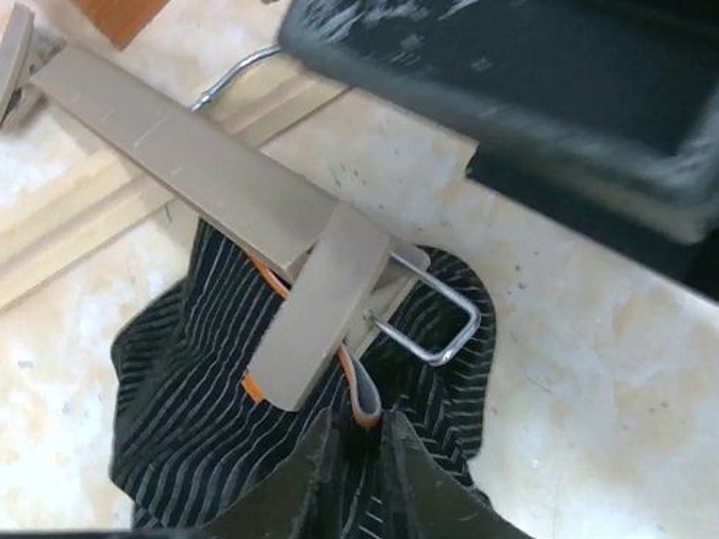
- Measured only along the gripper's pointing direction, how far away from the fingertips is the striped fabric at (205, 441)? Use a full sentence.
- Moving straight along its axis, the tool tip reaches the level of the striped fabric at (205, 441) after 4.0 centimeters.
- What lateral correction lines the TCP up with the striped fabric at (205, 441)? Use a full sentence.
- Measured left/right from the fingertips, the striped fabric at (205, 441) sits 5.8 centimeters to the left.
